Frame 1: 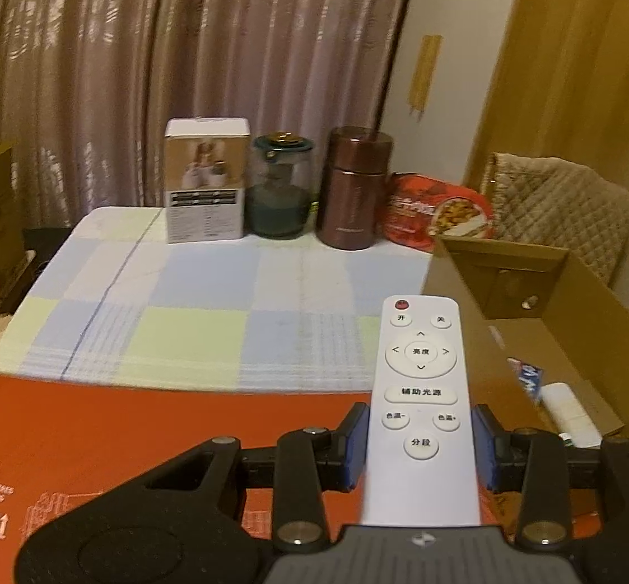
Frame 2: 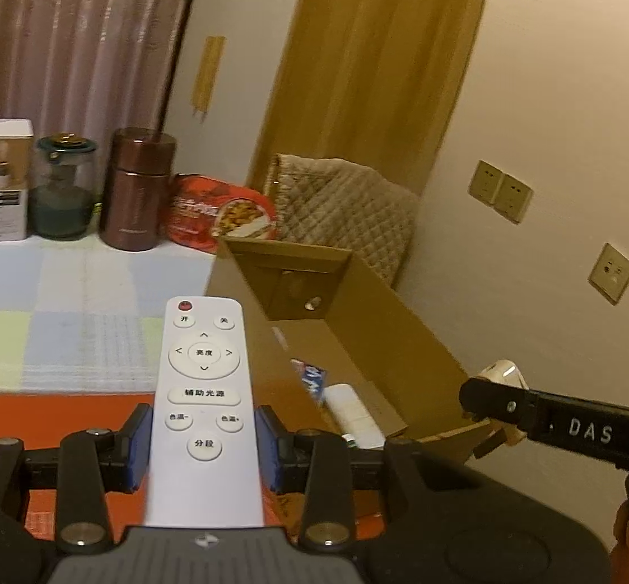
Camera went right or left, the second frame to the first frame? left
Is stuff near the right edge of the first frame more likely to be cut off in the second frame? no
